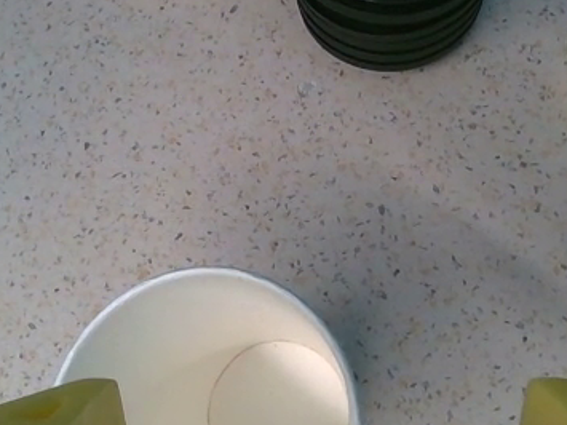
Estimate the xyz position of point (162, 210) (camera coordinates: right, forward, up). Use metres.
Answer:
(-0.059, 0.308, 0.001)

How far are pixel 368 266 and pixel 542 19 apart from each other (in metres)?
0.15

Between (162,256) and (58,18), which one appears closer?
(162,256)

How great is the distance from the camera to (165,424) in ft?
0.77

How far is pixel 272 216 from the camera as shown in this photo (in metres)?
0.29

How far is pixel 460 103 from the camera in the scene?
29.1 cm

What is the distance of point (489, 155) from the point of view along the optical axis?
28.1 centimetres

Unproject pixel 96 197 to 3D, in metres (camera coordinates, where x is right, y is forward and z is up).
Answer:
(-0.093, 0.317, 0.008)

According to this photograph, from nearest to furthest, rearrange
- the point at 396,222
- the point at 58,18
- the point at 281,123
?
the point at 396,222
the point at 281,123
the point at 58,18

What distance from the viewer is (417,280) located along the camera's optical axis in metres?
0.27

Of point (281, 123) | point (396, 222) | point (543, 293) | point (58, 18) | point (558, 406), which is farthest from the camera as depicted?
point (58, 18)

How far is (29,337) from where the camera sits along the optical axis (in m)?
0.30

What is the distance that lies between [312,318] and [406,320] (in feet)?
0.36

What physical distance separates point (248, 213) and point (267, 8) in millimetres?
112

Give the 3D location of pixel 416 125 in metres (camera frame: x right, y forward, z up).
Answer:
(0.063, 0.292, 0.041)

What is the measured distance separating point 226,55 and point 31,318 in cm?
16.1

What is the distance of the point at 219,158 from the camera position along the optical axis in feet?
1.01

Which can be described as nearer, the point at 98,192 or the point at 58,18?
the point at 98,192

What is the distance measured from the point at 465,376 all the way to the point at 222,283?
127 mm

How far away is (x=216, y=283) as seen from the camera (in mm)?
187

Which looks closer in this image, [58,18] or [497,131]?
[497,131]

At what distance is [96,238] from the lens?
31.1 centimetres
